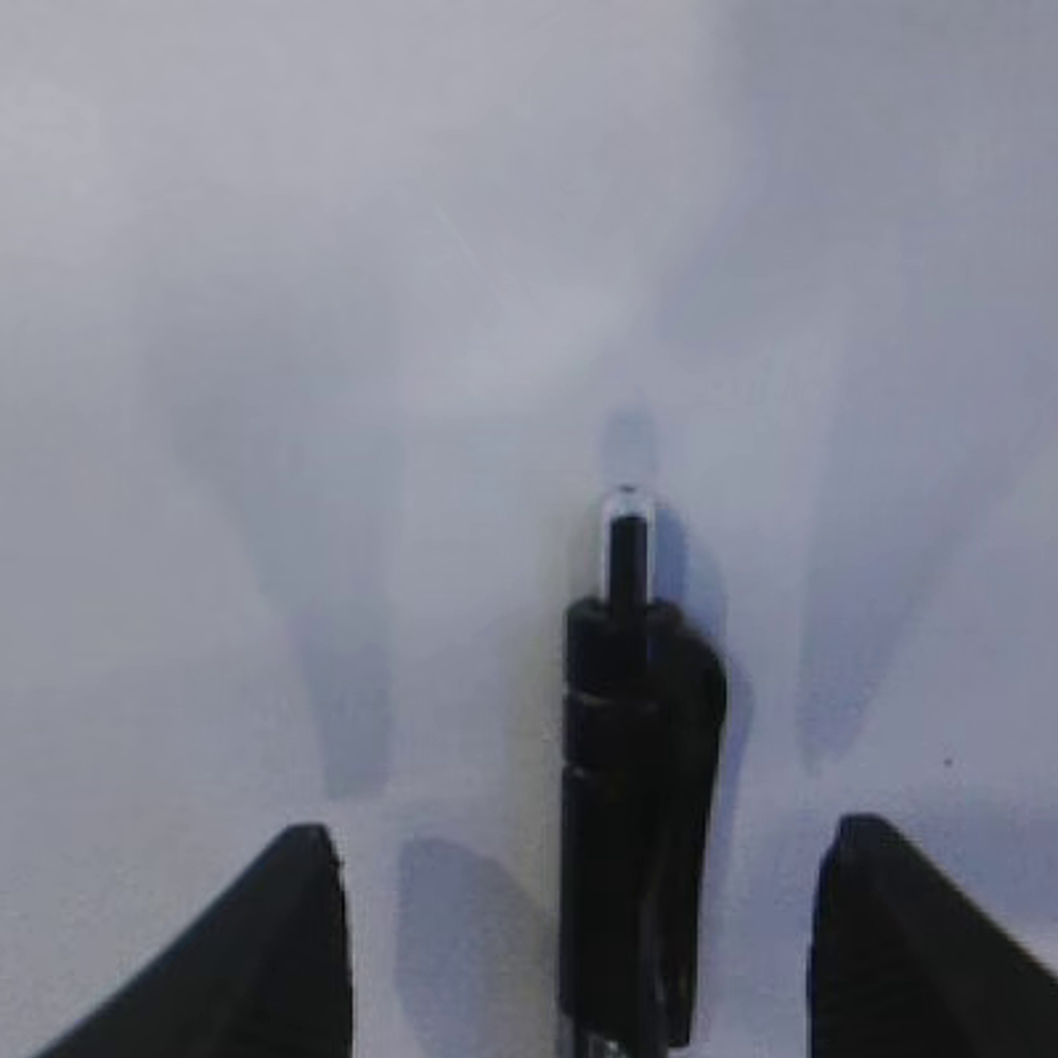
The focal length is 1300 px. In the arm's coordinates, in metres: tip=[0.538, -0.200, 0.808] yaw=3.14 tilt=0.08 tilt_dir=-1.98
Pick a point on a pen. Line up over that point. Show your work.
Pen: at (645, 682)
Going straight down, the gripper lands at: (573, 829)
Offset right in the image ≈ 0.007 m
Offset up in the image ≈ 0.015 m
Image right, in the arm's axes = (cos(yaw), sin(yaw)) = (cos(3.14), sin(3.14)) = (-1.000, 0.002)
Image up, in the arm's axes = (-sin(yaw), cos(yaw)) = (-0.002, -1.000)
Move = offset right × image right + offset up × image up = 0.007 × (-1.000, 0.002) + 0.015 × (-0.002, -1.000) = (-0.007, -0.015) m
Target = tip + move = (0.538, -0.200) + (-0.007, -0.015) = (0.531, -0.215) m
Length of the move = √((-0.007)² + (-0.015)²) = 0.017 m
Already lined up (within 0.02 m)? 0.017 < 0.02, so yes
